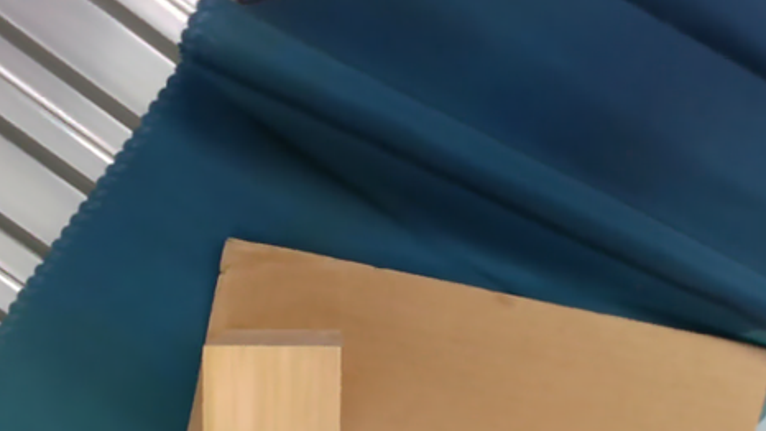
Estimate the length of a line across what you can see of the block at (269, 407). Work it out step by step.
Actual span ≈ 5.8 cm
Opposite edges: (203, 407), (339, 407)
Span in pixels = 339 - 203 = 136 px
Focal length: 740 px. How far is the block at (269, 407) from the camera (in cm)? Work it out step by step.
Distance = focal length * actual span / span in pixels = 740 * 5.8 / 136 = 31.6 cm
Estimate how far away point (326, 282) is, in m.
0.37
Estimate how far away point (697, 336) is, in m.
0.38
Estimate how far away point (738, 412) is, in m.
0.39
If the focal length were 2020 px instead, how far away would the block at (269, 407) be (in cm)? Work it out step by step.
Distance = focal length * actual span / span in pixels = 2020 * 5.8 / 136 = 86.1 cm
